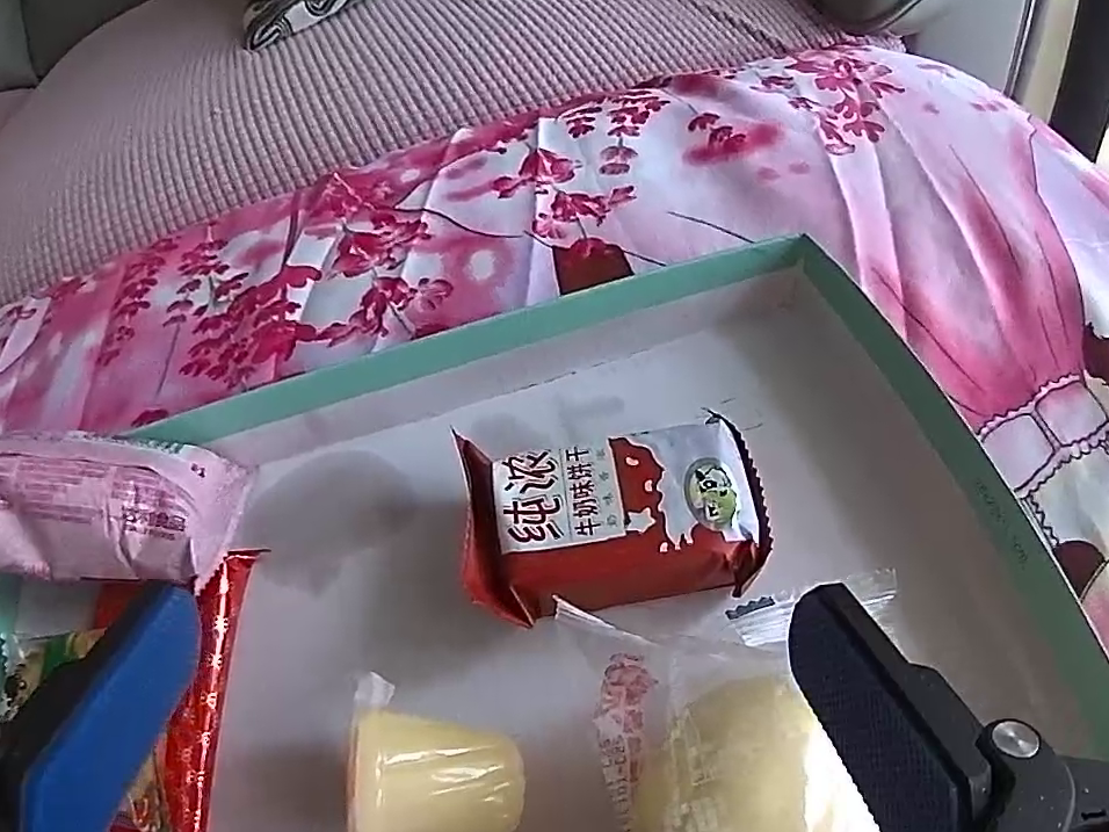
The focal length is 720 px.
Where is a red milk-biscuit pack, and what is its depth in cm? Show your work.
Position in the image: (616, 534)
Edge pixels: (469, 531), (765, 505)
Apparent size = sqrt((765 - 469)**2 + (531 - 505)**2) = 297 px
Actual size ~ 7.5 cm
Distance from the camera = focal length * actual size / apparent size = 720 * 7.5 / 297 = 18.2 cm
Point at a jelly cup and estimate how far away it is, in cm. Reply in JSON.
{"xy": [436, 778], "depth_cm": 12.8}
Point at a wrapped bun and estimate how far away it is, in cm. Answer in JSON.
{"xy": [744, 812], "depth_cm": 10.5}
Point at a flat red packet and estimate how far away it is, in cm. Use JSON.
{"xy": [181, 743], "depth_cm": 16.0}
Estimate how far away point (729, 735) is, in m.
0.113
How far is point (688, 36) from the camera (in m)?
0.389
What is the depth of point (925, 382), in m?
0.176
